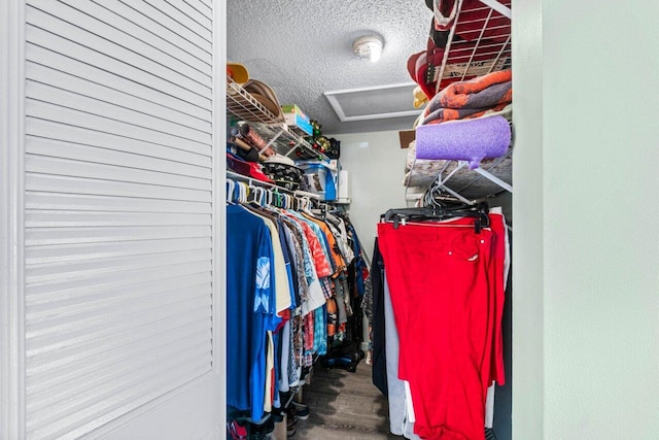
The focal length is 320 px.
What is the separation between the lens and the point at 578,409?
19.0 inches

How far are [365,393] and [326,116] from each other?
224cm

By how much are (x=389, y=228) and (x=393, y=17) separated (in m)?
0.97

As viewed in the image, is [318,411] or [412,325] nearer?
[412,325]

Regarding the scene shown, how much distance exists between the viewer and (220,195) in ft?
2.96

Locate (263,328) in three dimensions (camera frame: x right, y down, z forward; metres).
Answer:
(-0.28, 0.46, 1.35)

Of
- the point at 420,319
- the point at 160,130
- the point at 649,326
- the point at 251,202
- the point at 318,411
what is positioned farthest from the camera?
the point at 318,411

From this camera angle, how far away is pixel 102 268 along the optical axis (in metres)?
0.59

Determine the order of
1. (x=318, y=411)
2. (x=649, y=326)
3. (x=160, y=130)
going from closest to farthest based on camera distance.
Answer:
(x=649, y=326) → (x=160, y=130) → (x=318, y=411)

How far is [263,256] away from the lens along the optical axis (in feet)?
4.46

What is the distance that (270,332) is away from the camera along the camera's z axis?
137 cm

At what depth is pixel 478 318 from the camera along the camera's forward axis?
112 cm

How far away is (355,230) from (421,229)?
209 cm

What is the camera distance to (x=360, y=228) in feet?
10.9

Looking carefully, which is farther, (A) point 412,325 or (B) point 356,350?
(B) point 356,350

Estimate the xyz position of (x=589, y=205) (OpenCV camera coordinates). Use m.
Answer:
(0.39, -0.02, 0.47)

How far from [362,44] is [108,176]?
1417mm

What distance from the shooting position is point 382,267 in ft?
4.55

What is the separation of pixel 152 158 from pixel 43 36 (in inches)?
10.0

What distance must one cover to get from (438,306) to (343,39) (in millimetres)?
1343

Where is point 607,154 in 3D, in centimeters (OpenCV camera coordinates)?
(41, -10, 47)

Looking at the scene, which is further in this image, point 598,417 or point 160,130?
point 160,130

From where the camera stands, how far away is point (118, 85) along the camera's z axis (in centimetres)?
62
